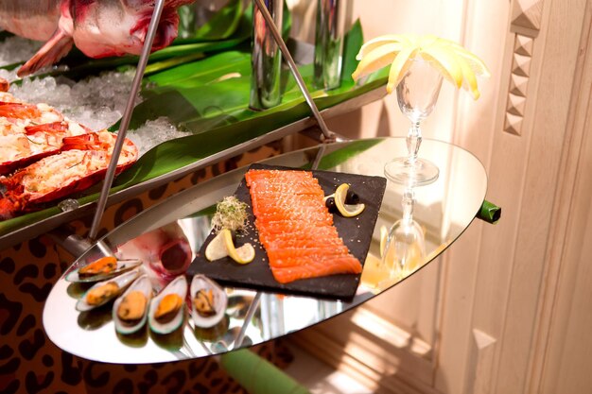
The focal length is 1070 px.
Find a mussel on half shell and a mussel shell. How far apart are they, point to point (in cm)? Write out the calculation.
Mussel on half shell: at (101, 269), depth: about 131.3 cm
Mussel shell: at (103, 277), depth: about 130.7 cm
Gap across the image: about 0.9 cm
Depth gap = 131.3 - 130.7 = 0.6 cm
Total distance = sqrt(gap across the image^2 + depth gap^2) = sqrt(0.9^2 + 0.6^2) = 1.1 cm
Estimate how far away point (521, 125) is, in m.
1.802
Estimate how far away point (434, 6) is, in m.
1.863
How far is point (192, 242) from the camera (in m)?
1.405
